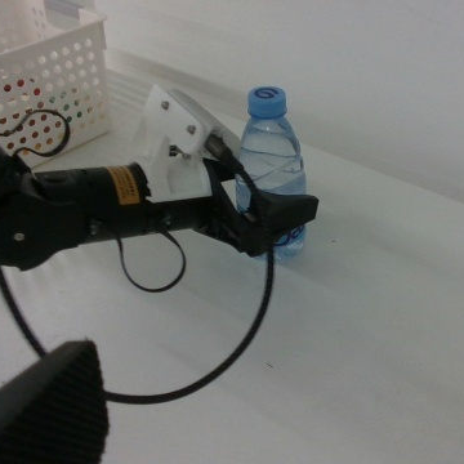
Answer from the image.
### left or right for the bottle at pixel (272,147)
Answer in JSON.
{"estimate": "left"}

